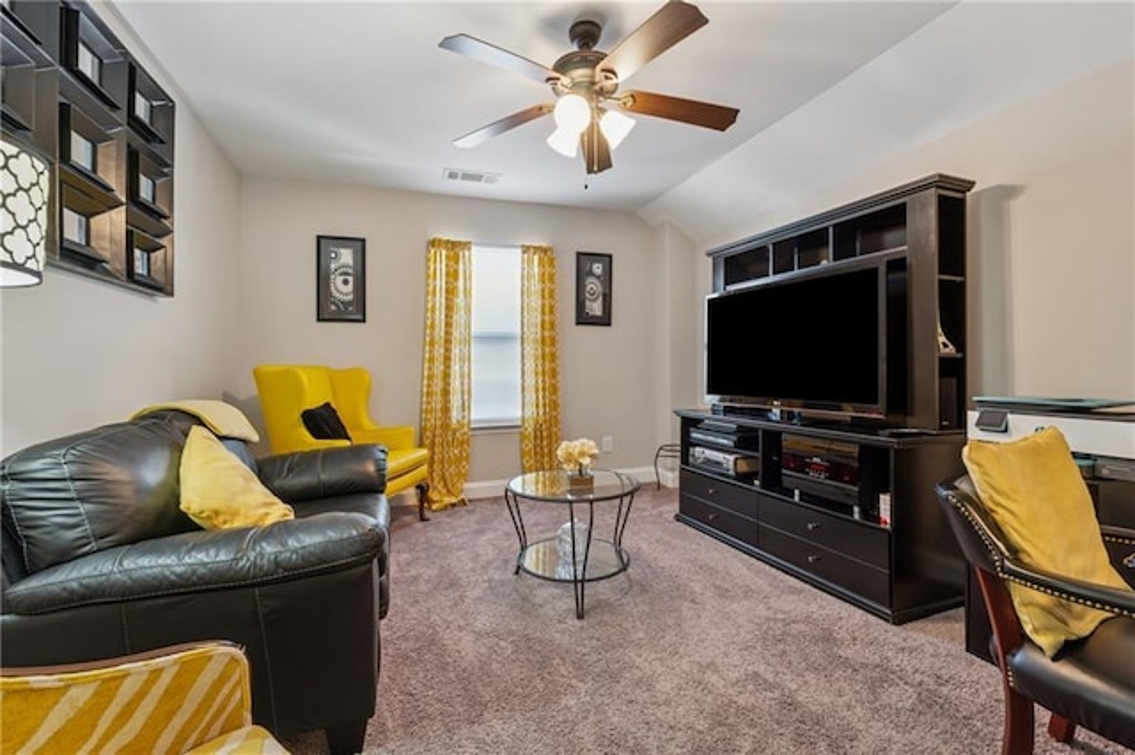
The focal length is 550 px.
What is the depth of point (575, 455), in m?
2.74
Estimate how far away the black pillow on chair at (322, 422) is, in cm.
339.5
